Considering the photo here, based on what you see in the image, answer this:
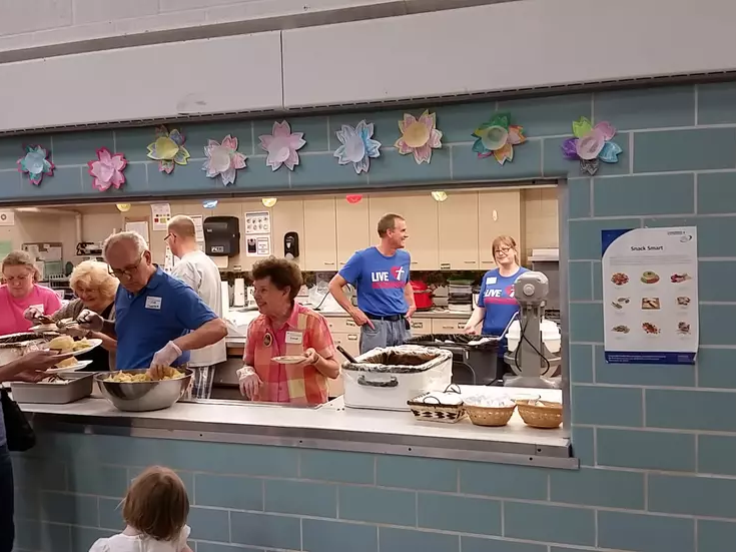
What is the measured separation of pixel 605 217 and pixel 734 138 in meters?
0.44

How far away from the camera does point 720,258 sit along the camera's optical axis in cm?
234

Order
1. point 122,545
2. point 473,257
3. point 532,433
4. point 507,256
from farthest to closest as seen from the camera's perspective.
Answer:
point 473,257
point 507,256
point 532,433
point 122,545

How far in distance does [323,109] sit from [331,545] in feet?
5.21

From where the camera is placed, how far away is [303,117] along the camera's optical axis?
278 centimetres

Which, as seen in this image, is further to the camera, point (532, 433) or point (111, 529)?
point (111, 529)

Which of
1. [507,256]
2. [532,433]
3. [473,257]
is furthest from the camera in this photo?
[473,257]

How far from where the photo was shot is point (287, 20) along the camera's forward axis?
108 inches

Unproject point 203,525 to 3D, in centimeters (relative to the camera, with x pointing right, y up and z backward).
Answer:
(-64, -98, -301)

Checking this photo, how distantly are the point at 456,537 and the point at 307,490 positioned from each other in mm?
571

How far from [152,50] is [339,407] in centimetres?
158

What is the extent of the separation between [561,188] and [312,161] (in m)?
0.89

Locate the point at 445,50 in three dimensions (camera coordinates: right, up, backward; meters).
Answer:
(0.25, 0.74, -2.51)

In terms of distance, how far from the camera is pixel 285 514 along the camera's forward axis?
288 centimetres

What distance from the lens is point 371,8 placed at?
8.61 feet

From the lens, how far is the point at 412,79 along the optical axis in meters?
2.55

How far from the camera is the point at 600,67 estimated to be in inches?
92.2

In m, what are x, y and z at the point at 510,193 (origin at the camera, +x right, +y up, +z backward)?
(1.32, 0.76, -7.08)

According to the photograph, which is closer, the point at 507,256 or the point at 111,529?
the point at 111,529

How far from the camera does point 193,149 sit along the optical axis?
2.93 meters

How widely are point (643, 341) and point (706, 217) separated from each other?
43 cm

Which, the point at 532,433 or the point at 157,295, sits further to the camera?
the point at 157,295

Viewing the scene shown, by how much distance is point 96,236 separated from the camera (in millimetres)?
8440
